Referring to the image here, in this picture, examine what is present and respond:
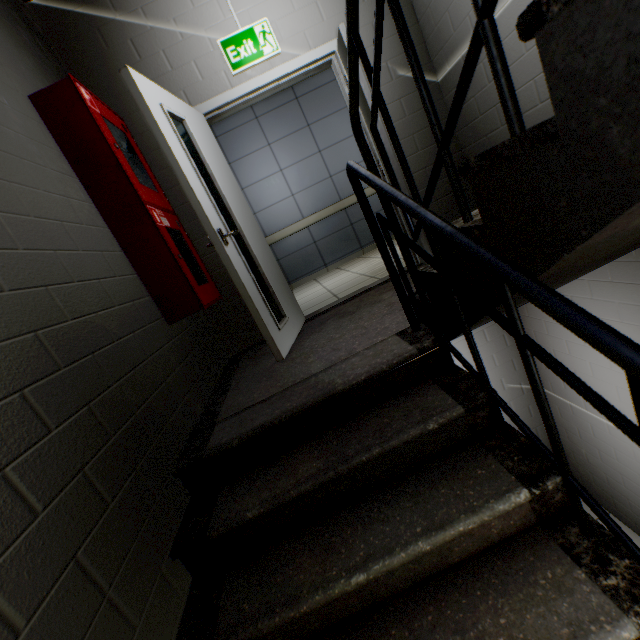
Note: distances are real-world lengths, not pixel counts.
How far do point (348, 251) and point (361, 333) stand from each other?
4.58 m

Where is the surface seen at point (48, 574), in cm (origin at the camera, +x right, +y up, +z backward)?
(-74, -69, -87)

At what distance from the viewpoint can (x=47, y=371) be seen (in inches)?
45.9

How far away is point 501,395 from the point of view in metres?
3.79

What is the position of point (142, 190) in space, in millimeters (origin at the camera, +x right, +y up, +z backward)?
(-1221, 891, -2201)

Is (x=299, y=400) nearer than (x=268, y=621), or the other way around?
(x=268, y=621)

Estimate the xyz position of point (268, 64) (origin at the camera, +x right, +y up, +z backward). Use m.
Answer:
(-0.46, 2.28, -2.85)

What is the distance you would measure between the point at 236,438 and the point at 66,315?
93cm

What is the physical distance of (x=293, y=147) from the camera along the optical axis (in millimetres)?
5992

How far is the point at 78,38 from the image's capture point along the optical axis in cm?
266

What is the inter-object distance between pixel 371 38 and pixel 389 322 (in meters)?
2.69

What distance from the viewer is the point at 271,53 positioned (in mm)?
2809

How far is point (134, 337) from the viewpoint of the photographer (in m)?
1.80

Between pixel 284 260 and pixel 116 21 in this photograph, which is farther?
pixel 284 260

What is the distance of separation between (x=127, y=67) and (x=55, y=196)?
35.8 inches

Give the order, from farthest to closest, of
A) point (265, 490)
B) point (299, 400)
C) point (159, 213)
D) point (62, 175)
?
1. point (159, 213)
2. point (62, 175)
3. point (299, 400)
4. point (265, 490)

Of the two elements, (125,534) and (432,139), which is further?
(432,139)

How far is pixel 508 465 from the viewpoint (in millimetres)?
1188

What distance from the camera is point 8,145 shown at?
155 centimetres

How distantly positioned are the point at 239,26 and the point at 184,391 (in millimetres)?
3075

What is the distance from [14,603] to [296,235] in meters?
6.02

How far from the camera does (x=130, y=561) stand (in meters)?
1.12

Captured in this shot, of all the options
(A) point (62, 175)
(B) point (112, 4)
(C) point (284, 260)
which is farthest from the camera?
(C) point (284, 260)
